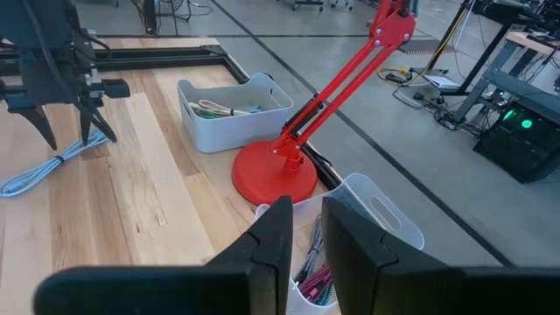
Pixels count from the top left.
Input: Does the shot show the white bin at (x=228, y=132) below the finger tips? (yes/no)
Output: no
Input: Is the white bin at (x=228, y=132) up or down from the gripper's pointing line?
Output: down
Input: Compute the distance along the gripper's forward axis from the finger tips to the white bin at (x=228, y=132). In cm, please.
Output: 39.2
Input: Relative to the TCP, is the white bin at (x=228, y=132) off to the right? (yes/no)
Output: no
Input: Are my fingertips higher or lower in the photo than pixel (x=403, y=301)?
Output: higher
